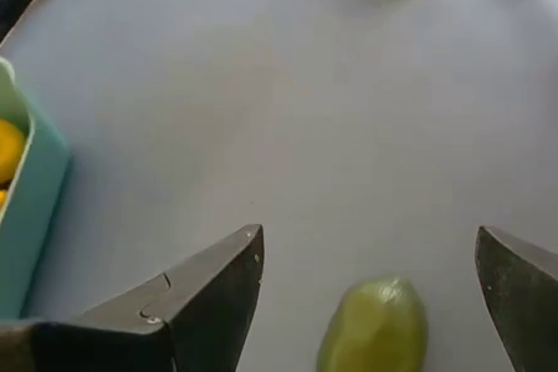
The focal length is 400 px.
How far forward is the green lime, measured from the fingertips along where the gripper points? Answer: 2.0 inches.
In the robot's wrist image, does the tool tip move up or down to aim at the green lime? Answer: Down.
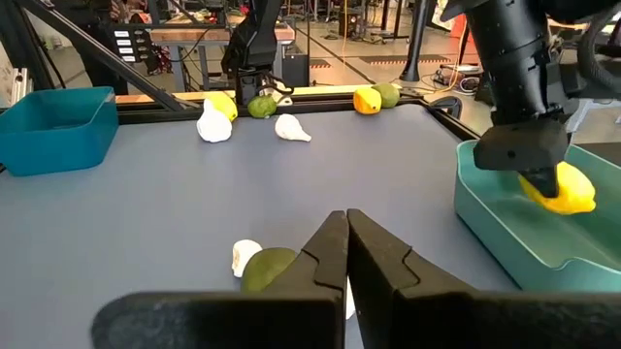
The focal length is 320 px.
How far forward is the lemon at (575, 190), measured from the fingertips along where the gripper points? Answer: 7.0 inches.
